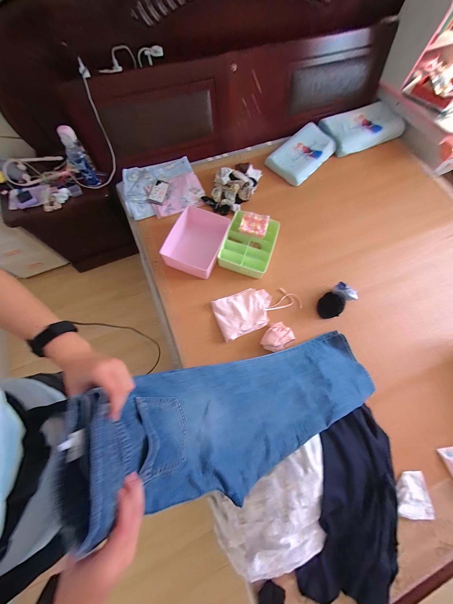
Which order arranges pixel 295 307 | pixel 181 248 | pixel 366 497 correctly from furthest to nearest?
pixel 181 248
pixel 295 307
pixel 366 497

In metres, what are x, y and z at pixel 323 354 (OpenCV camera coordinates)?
(0.398, 0.218, 0.824)

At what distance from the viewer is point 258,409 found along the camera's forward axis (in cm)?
57.4

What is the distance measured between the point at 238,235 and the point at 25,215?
1075mm

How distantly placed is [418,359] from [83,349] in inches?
47.60

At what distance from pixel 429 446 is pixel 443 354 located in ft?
1.237

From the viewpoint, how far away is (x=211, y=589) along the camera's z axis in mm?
963

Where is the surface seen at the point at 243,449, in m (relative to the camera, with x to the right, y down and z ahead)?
(0.040, 0.358, 0.487)

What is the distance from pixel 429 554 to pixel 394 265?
1.081 meters

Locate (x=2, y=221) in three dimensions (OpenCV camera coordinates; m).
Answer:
(-1.131, -0.404, 1.012)

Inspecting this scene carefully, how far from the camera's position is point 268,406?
0.594 metres

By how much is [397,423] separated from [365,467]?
11.37 inches

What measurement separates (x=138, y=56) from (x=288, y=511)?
178.5cm

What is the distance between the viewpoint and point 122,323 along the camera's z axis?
4.657 feet

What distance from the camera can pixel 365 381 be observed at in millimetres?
792

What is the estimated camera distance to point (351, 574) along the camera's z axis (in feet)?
1.949

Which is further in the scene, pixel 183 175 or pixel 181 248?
pixel 183 175

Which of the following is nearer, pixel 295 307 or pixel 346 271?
pixel 295 307

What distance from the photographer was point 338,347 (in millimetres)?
866

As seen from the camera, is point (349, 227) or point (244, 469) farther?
point (349, 227)

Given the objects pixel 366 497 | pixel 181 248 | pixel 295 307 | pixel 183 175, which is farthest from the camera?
pixel 183 175

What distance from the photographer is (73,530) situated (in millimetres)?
210

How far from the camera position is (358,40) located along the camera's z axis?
3.466 ft
